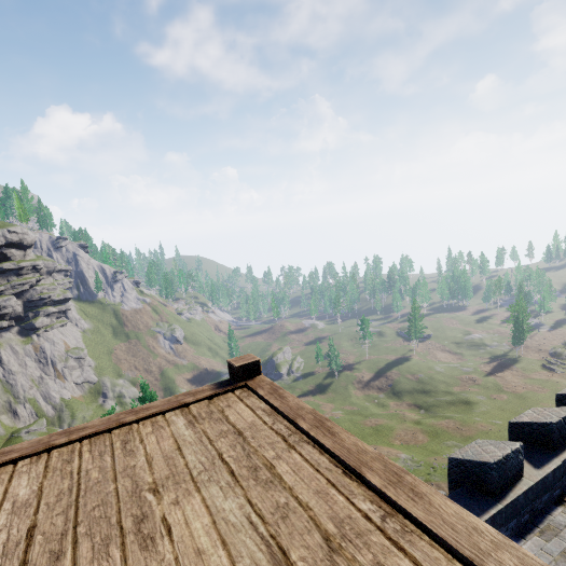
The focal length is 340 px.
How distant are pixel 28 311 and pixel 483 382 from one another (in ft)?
328

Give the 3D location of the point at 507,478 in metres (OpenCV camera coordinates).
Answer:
(5.65, 4.99, 8.78)

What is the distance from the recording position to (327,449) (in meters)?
2.44

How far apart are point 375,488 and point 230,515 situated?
0.88m

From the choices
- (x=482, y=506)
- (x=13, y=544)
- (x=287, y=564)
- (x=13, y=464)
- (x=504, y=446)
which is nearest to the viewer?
(x=287, y=564)

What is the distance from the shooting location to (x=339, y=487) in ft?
6.96

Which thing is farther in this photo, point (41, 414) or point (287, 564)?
point (41, 414)

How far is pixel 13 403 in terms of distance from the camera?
61275 millimetres

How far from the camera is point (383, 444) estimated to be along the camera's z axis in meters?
54.9

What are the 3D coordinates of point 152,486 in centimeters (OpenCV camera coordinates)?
(-91, 143, 228)

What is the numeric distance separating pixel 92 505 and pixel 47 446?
1051mm

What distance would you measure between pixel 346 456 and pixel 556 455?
11.1 metres

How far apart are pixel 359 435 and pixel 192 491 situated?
2494 inches

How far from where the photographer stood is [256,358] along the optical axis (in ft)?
12.8

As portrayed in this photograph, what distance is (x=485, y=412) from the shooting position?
206ft

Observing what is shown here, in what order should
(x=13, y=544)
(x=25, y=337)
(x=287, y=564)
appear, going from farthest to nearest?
(x=25, y=337) > (x=13, y=544) > (x=287, y=564)

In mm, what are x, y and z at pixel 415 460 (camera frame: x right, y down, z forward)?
(18129, 24752, 47238)

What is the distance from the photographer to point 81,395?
235ft

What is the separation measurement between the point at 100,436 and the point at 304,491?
2033 millimetres

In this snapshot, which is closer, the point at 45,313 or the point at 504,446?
the point at 504,446

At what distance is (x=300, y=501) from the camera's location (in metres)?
2.04

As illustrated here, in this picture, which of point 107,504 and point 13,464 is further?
point 13,464

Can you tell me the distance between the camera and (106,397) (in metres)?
74.7
